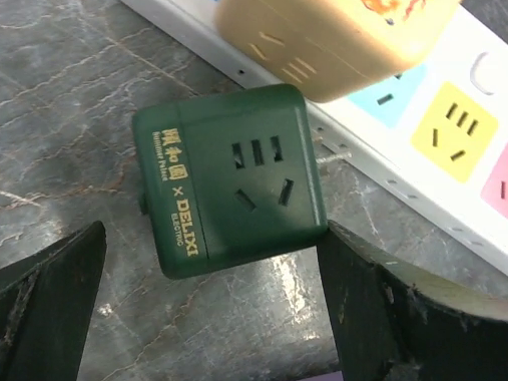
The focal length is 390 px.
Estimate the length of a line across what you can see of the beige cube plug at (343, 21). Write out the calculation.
Actual span ≈ 7.3 cm
Endpoints: (215, 21), (447, 21)
Apparent span = 447 - 215 = 232 px
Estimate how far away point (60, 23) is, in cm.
16.7
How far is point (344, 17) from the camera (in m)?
0.097
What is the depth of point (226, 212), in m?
0.122
